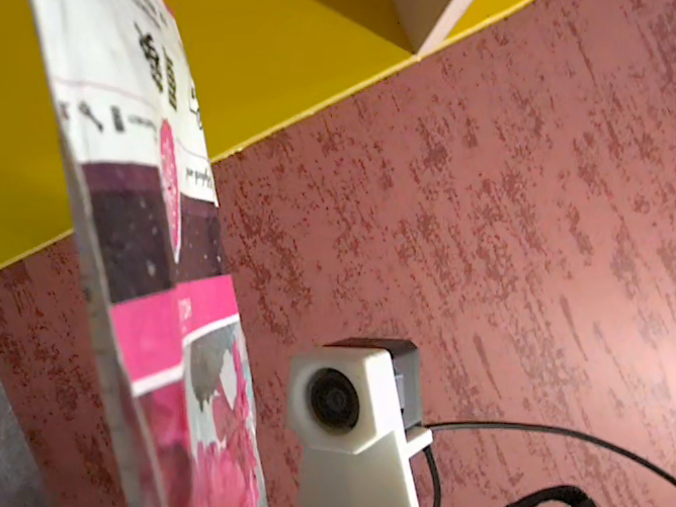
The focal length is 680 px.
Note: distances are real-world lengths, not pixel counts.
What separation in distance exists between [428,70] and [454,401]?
0.31 meters

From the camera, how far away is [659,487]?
29.67 inches

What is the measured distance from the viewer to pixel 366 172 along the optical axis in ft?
2.30

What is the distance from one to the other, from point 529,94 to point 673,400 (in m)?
0.31

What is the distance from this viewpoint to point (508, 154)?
71.3cm

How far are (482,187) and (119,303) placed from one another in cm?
66.6

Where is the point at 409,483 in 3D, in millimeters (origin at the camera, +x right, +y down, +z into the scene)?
(21, 72, 240)

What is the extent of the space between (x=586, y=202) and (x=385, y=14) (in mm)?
448

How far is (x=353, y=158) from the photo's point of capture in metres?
0.70

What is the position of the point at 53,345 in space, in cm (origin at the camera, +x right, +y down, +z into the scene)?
(-30.2, 9.2, 67.7)

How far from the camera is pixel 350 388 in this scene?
0.24 meters

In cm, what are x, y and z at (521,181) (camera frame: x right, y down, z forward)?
(16.7, -6.5, 71.7)

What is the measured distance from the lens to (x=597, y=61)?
28.16 inches

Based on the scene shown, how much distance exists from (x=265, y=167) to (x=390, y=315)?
7.34 inches

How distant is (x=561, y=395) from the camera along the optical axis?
2.416 feet

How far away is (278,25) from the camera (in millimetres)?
329

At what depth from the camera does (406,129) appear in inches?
27.60
